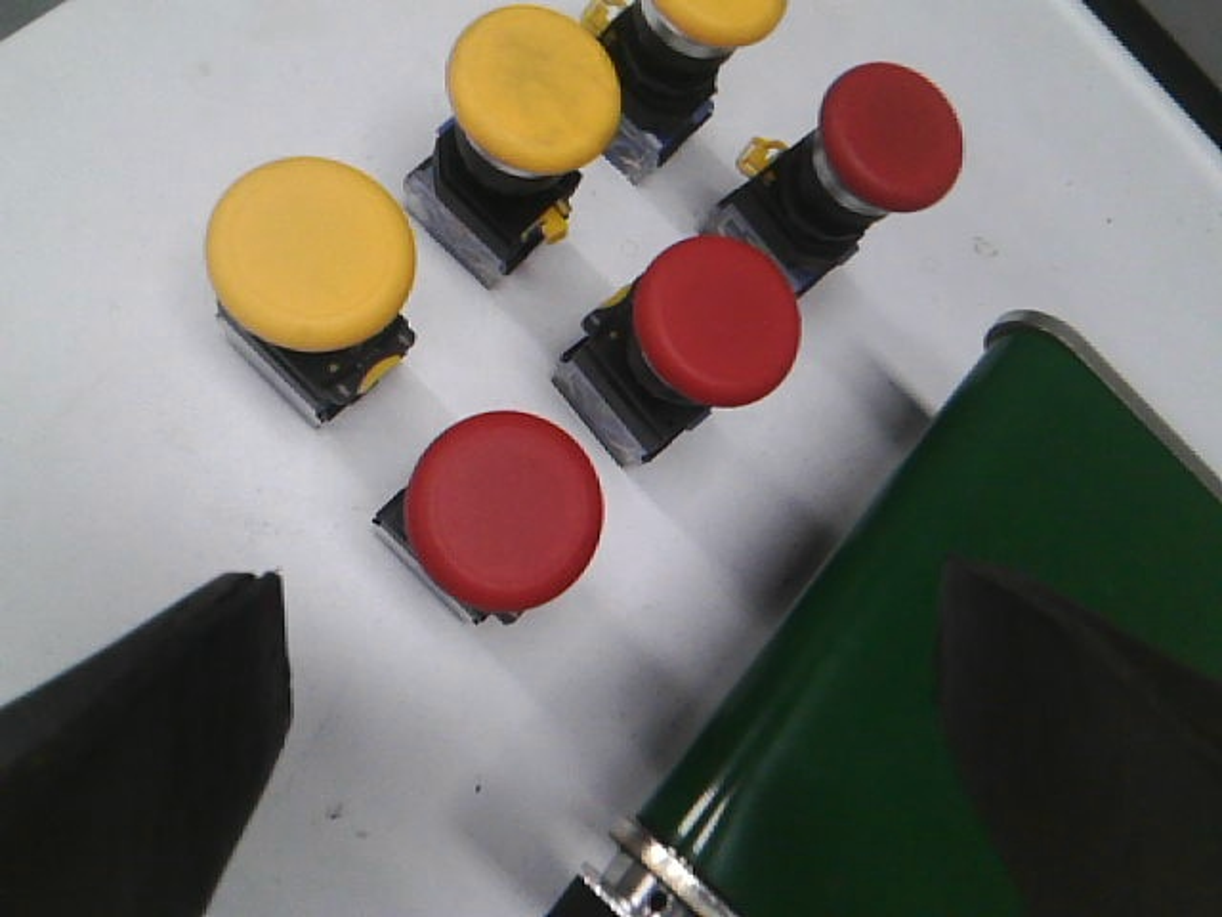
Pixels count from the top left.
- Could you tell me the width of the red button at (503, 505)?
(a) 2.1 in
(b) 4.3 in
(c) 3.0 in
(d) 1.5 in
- d
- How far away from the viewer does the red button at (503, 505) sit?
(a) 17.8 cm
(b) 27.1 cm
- a
